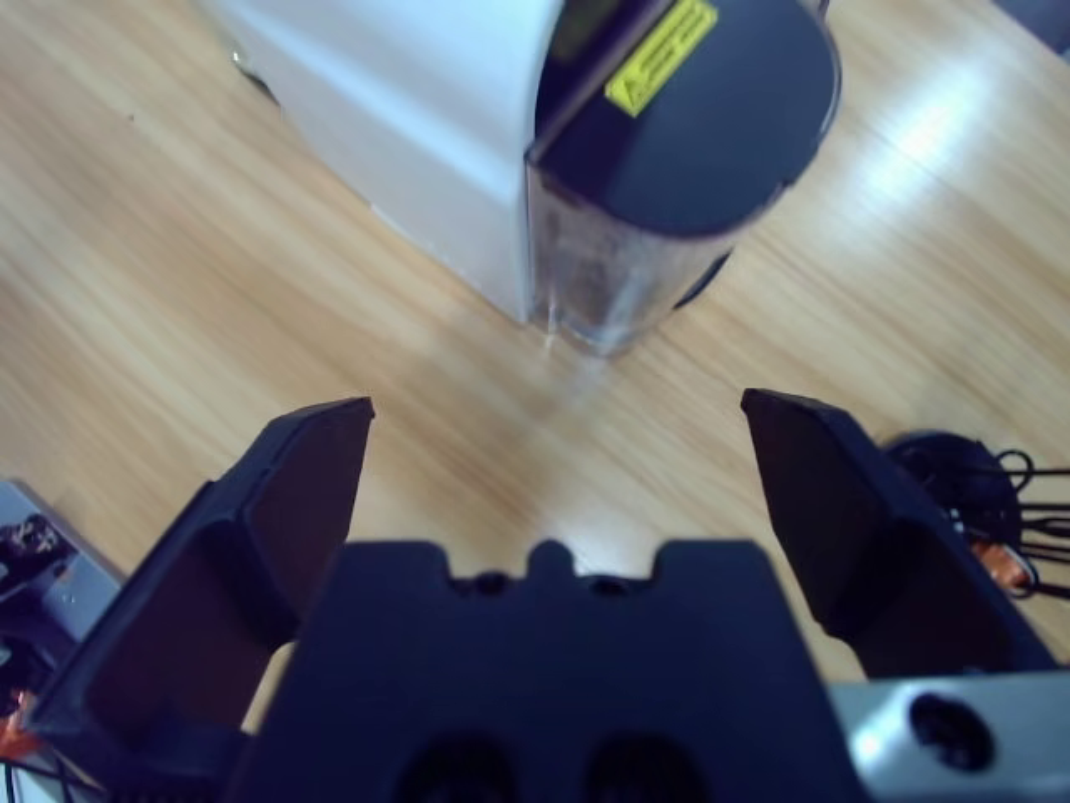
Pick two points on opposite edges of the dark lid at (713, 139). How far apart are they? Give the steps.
Physical size ≈ 5.0 cm
Endpoints: (667, 80), (764, 204)
Size in pixels = √((764 - 667)² + (204 - 80)²) = 157 px
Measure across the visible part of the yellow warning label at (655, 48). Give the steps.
Physical size ≈ 1.4 cm
Endpoints: (644, 38), (677, 67)
Size in pixels = √((677 - 644)² + (67 - 38)²) = 44 px
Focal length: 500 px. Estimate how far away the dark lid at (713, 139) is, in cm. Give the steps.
Depth = focal length · physical size / size in pixels = 500 · 5.0 / 157 = 15.9 cm
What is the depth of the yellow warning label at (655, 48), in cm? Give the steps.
Depth = focal length · physical size / size in pixels = 500 · 1.4 / 44 = 15.9 cm
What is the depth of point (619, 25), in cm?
15.4
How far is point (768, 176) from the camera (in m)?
0.15
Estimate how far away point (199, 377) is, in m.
0.31
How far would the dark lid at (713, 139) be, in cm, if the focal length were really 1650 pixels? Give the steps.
Depth = focal length · physical size / size in pixels = 1650 · 5.0 / 157 = 52.5 cm
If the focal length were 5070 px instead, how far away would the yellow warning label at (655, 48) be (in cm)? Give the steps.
Depth = focal length · physical size / size in pixels = 5070 · 1.4 / 44 = 161.3 cm
